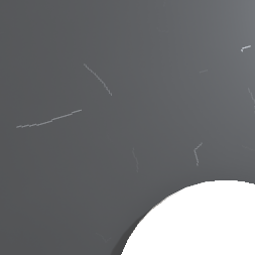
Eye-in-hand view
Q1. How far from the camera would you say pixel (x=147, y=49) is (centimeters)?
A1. 12.9

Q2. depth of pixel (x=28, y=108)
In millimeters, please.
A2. 139

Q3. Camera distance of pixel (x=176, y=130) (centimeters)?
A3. 12.7

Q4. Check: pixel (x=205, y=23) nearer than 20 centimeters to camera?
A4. Yes

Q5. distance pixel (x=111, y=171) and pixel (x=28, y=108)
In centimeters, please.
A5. 4.4

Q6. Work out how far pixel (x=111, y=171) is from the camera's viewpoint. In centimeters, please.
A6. 13.2

